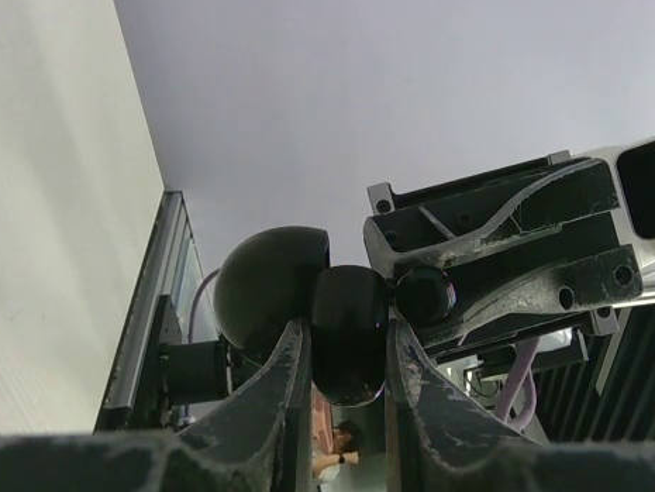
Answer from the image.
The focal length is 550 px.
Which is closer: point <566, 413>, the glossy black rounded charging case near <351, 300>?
the glossy black rounded charging case near <351, 300>
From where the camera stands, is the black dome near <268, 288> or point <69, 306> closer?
the black dome near <268, 288>
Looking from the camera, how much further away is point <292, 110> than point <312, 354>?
about 60.8 centimetres
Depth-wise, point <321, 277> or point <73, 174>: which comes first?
point <321, 277>
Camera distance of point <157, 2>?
about 65.2 centimetres
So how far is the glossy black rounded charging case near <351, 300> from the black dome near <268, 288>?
about 2.5 centimetres
